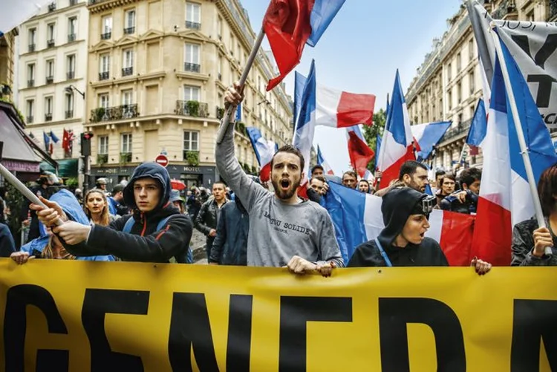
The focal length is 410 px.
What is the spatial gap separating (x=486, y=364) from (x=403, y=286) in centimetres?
55

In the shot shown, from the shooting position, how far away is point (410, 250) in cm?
267

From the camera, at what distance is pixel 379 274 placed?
233cm

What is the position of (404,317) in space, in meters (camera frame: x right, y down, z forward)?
(0.69, 0.72, 2.26)

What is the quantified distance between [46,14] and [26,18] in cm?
3939

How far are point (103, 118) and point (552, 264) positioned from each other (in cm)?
3393

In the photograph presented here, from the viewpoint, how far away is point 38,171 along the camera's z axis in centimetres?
1329

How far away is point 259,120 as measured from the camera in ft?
149

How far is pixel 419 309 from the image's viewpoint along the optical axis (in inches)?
89.6

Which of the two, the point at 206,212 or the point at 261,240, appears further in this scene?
the point at 206,212

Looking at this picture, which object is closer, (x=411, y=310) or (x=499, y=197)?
(x=411, y=310)

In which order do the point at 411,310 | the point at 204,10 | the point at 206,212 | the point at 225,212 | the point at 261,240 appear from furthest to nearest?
the point at 204,10 > the point at 206,212 > the point at 225,212 > the point at 261,240 > the point at 411,310

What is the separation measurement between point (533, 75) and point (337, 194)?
2323 mm

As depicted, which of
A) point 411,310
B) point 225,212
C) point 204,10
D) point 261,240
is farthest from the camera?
point 204,10

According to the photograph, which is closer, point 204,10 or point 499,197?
point 499,197

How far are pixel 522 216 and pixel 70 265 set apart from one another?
2959mm

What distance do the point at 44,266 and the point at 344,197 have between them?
3168mm

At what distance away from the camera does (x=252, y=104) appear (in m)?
42.7

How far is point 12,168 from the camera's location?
11.5 m

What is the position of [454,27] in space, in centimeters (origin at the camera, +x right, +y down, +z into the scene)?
(1905, -1708, 4456)

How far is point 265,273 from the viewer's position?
238 centimetres

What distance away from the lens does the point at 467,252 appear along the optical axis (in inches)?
157

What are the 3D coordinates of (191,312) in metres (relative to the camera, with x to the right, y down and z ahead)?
(-0.49, 0.71, 2.33)
